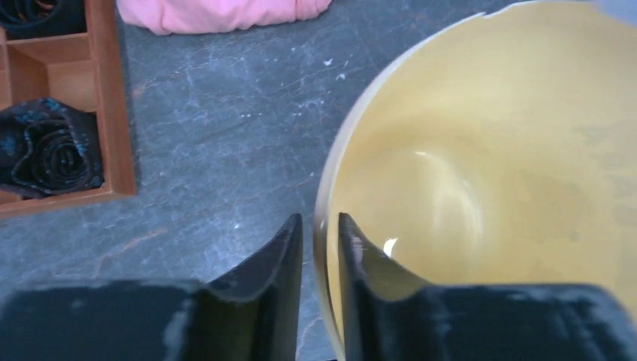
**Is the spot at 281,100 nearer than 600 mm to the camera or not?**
Yes

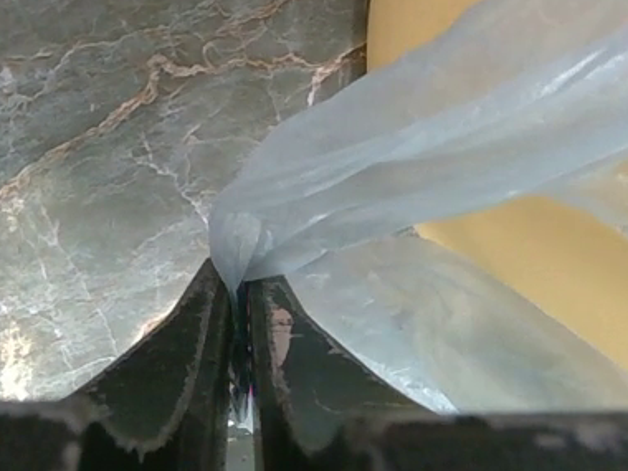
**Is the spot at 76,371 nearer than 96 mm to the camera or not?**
No

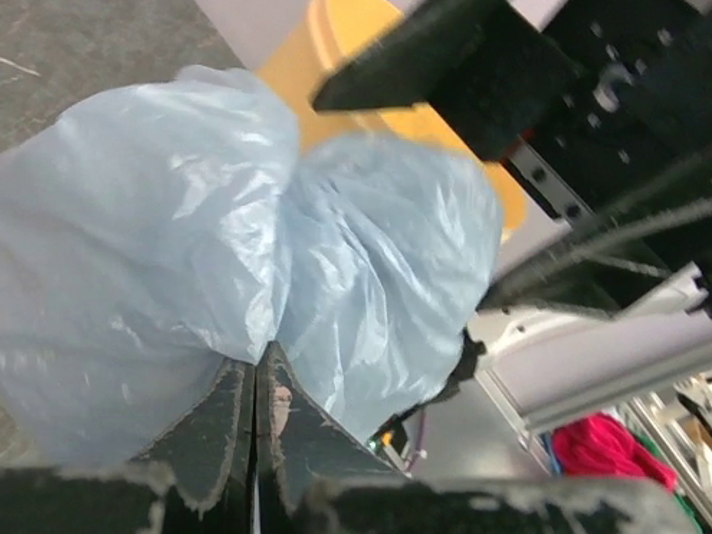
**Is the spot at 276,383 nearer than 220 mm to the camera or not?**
Yes

